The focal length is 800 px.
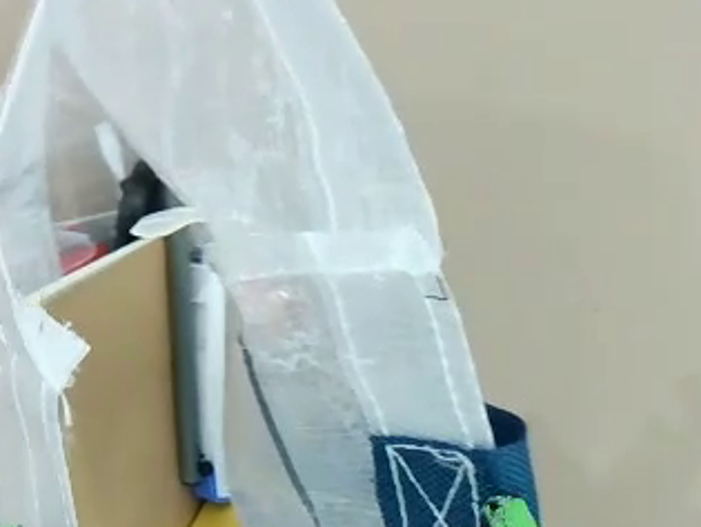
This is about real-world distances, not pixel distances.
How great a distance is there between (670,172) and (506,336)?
14.7cm

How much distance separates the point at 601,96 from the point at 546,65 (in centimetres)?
4.0

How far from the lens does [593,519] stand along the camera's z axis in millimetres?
466

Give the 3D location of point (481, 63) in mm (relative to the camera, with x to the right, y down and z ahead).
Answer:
(70, -107, 416)

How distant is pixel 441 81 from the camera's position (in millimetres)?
410

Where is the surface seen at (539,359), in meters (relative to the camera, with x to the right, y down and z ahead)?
(0.107, 0.053, 0.442)

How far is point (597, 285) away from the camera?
0.45 metres

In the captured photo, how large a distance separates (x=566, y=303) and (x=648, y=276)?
6.1cm

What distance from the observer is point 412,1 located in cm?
40.2

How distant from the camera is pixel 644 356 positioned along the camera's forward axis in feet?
1.53

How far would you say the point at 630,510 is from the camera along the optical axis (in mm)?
475

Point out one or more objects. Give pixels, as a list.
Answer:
- brown card-like sheet (107, 510)

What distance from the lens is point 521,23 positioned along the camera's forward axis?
0.42m

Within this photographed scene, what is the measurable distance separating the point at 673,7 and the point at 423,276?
393 mm

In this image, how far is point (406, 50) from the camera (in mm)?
403
